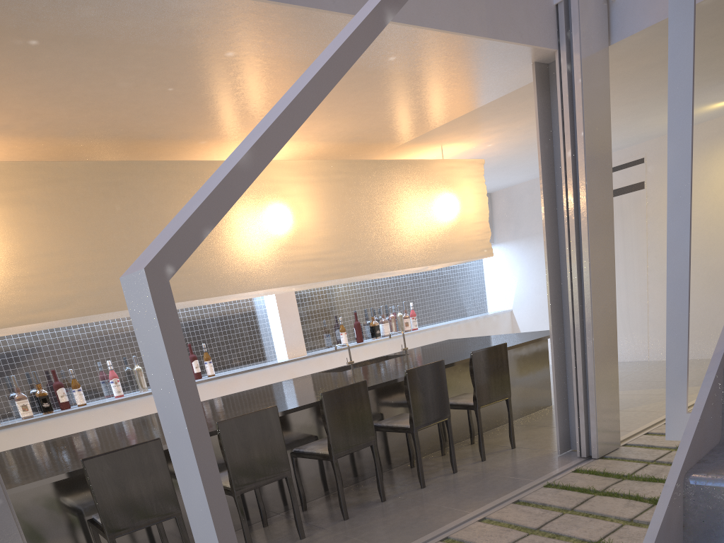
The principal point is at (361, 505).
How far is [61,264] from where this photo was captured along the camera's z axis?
5.54 ft

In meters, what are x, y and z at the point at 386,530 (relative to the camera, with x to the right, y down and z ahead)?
(0.07, 0.08, 1.73)

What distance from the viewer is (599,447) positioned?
2008 mm

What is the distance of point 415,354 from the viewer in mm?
2821

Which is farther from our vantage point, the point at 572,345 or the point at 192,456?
the point at 572,345

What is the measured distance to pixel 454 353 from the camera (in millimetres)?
2566

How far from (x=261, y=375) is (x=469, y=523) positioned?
6.17 feet

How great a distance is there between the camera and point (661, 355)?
3609 mm

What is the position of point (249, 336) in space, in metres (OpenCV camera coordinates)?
(-0.64, -0.96, 3.31)

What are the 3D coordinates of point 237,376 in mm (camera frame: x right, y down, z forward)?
(-661, -683, 3080)

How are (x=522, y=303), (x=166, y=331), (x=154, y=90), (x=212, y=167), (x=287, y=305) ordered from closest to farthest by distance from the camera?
(x=166, y=331) → (x=154, y=90) → (x=212, y=167) → (x=287, y=305) → (x=522, y=303)

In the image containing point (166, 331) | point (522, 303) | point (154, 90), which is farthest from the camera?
point (522, 303)

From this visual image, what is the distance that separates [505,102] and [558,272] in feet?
2.25

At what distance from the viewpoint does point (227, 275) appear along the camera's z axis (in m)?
2.00

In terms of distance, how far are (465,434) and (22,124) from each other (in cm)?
184

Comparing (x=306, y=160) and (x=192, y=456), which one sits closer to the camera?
(x=192, y=456)

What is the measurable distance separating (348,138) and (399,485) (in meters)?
1.31

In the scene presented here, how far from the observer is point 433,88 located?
1802 millimetres

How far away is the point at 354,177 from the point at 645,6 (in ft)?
3.41

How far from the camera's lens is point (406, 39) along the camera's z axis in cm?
143

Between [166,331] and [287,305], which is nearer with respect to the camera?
[166,331]

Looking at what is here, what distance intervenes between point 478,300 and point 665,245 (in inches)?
53.2

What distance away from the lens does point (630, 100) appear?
235 cm
